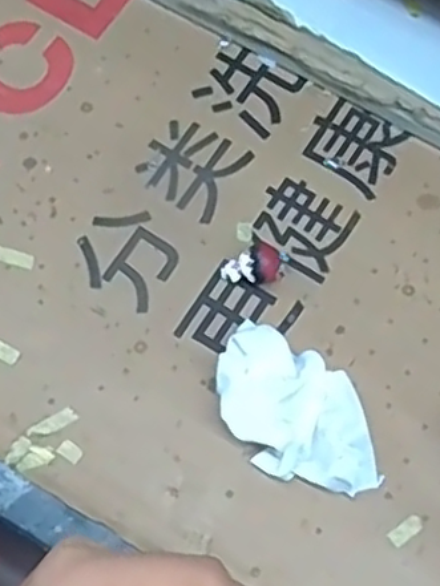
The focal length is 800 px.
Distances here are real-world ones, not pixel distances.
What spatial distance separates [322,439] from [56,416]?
0.417 ft

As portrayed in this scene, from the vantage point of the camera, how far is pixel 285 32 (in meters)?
0.449

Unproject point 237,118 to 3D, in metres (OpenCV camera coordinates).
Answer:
(0.010, -0.095, 0.451)

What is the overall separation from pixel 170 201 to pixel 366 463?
16.9cm

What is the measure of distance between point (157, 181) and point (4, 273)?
3.69 inches

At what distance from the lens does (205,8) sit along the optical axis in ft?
1.498

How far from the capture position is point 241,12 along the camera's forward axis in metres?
0.451

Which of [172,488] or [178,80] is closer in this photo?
[172,488]

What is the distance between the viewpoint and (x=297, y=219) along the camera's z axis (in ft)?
1.407

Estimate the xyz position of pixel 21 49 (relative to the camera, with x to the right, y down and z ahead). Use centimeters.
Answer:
(-11.1, -13.5, 46.0)

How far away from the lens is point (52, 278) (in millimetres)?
407

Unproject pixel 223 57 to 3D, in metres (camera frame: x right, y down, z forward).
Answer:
(0.002, -0.133, 0.466)

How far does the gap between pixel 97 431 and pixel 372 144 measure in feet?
0.711

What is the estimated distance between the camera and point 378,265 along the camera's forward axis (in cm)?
42.0

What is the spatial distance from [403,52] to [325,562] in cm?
27.5

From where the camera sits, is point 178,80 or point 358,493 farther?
point 178,80

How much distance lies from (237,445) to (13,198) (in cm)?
17.3

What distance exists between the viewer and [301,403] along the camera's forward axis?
37.4cm

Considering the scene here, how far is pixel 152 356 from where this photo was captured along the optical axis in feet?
1.294

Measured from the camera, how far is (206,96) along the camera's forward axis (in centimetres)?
45.5

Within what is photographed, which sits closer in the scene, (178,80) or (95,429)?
(95,429)
